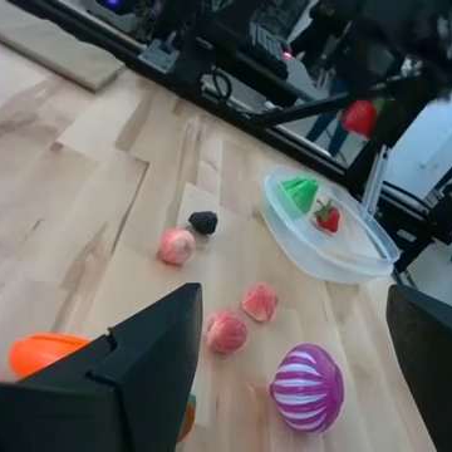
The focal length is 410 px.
Q1. what correction lines the end effector up with the magenta white-striped ball at (308, 389)? horizontal and vertical
Answer in centimetres. Roughly is fine. Return JSON. Count left and up as positive.
A1. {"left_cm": -2, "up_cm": -13}

Q2. How far do you have to raise or lower the gripper, in its own frame, to point straight at the small pink ball at (226, 330)? Answer in centimetres. Roughly is fine. Return JSON. Positive means up.
A2. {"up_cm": -11}

Q3. How far in front of the end effector tip, along its axis, is the small pink ball at (226, 330)? Answer in centimetres. Roughly is fine. Return JSON.
A3. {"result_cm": 15}

Q4. What is the depth gap between the gripper fingertips and the magenta white-striped ball at (308, 389), along the approach direction only? Answer in centimetres. Roughly is fine. Return JSON.
A4. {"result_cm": 12}

